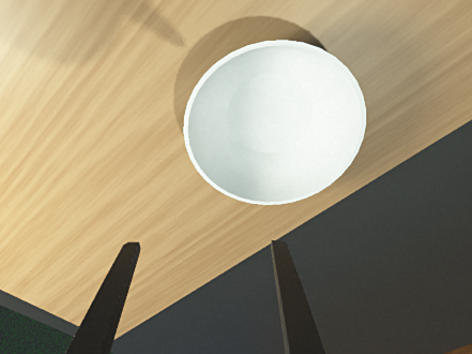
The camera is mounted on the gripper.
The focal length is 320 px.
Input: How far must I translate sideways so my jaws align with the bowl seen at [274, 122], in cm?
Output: 4.5 centimetres right, roughly.
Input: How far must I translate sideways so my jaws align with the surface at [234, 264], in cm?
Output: 1.4 centimetres right, roughly.
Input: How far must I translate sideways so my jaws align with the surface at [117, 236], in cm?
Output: 11.4 centimetres left, roughly.
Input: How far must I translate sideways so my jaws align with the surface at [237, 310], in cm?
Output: 1.7 centimetres right, roughly.
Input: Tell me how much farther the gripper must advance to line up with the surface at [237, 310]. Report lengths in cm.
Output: About 17.5 centimetres.
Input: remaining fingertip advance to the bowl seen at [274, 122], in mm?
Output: Estimated 162 millimetres.
